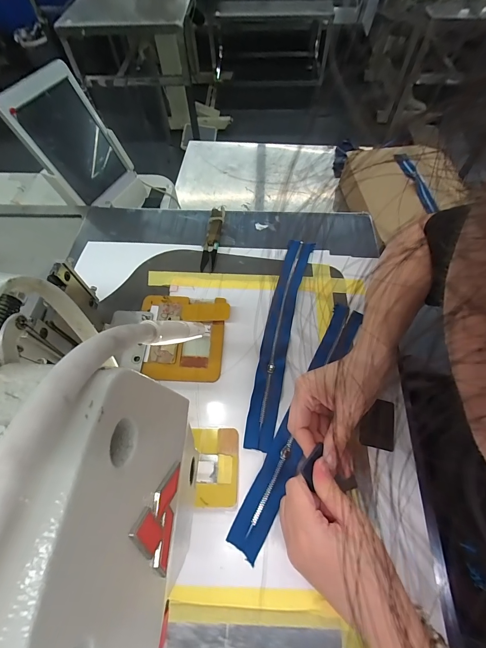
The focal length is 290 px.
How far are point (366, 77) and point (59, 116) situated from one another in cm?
231.0

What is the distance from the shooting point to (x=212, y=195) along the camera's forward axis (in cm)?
89.6

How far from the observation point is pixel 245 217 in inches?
18.30

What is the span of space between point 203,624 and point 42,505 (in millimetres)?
279

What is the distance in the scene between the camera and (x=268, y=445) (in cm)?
30.6

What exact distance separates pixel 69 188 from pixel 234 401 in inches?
19.57

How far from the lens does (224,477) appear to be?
0.955 feet

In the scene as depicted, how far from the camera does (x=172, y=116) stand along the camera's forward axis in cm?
202.0

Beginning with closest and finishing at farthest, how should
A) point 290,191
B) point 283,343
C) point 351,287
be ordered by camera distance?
point 283,343 → point 351,287 → point 290,191

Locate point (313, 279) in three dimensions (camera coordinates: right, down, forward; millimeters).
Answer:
(97, -62, 405)

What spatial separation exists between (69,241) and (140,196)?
254 millimetres

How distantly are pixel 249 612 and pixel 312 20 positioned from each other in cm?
281.5

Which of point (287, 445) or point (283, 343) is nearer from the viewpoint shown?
point (287, 445)

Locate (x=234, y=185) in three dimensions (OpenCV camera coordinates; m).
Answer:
(-0.027, -0.426, 0.901)

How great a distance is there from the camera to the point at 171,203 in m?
0.669

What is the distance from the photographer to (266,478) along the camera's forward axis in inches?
11.51

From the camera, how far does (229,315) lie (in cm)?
36.6

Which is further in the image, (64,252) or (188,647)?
(64,252)

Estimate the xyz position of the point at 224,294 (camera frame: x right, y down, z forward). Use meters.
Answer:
(-0.025, -0.040, 0.394)

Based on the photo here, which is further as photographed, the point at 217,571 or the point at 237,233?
the point at 237,233

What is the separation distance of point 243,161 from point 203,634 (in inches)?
41.43

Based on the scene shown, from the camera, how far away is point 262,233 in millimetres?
449

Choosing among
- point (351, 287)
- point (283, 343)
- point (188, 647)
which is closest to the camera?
point (188, 647)
